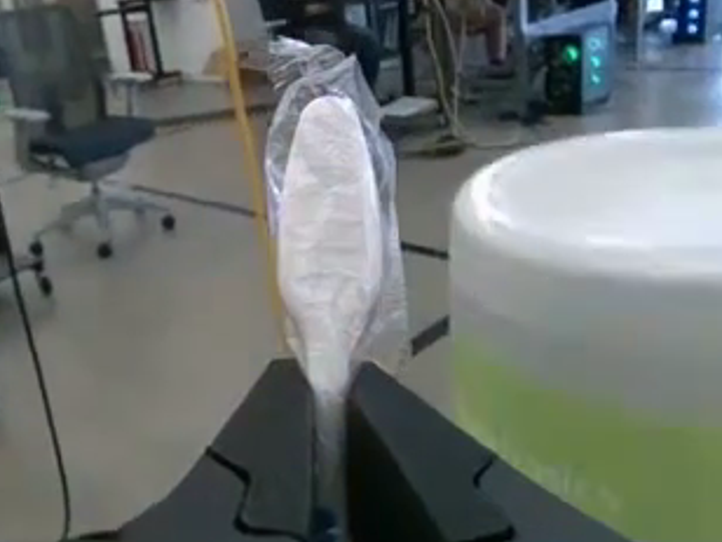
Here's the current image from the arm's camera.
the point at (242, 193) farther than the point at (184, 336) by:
130 centimetres
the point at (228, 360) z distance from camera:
228 centimetres
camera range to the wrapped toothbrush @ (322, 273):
11 centimetres
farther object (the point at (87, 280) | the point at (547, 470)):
the point at (87, 280)
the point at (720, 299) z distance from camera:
14 centimetres
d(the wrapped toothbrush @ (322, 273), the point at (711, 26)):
583 centimetres
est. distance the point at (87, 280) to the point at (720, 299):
304 centimetres
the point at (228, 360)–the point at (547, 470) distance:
217 centimetres
